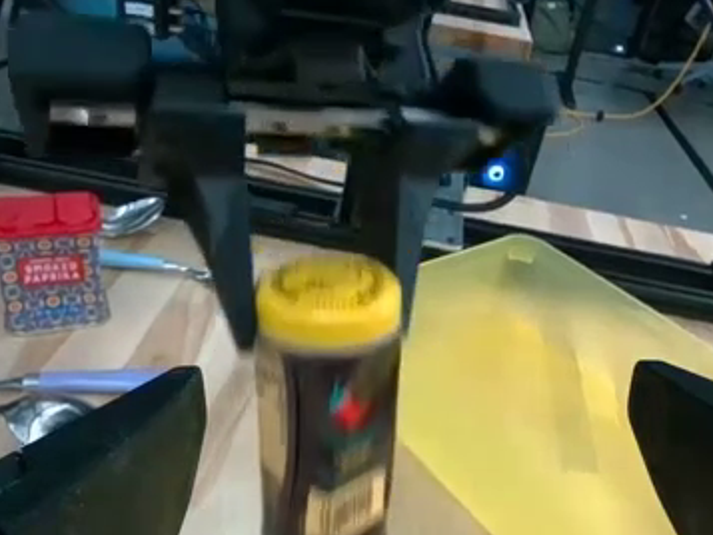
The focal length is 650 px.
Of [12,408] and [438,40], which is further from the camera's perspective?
[438,40]

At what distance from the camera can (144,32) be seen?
7.84 inches

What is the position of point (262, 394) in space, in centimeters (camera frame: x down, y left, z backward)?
(4.2, 3.1, -21.6)

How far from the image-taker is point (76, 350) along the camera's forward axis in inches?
16.71

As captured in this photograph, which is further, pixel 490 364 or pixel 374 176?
pixel 490 364

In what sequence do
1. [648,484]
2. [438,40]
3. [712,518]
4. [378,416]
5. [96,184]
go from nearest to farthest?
1. [712,518]
2. [378,416]
3. [648,484]
4. [96,184]
5. [438,40]

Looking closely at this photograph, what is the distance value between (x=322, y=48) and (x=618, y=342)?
331 mm

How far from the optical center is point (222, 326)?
46.6cm

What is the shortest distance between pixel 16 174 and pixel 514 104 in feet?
1.664

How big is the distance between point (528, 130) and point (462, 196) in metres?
0.366

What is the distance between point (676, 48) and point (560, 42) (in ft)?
2.683

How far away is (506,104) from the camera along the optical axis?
0.238 meters

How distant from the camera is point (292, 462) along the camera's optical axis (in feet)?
0.708

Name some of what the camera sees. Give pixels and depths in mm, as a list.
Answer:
- yellow-lidded jar (326, 410): 205 mm

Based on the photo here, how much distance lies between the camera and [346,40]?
220 mm

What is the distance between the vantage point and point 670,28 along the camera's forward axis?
4404 millimetres

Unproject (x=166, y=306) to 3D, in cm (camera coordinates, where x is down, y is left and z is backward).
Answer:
(2.8, 13.7, -47.6)

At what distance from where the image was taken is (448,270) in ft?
1.504
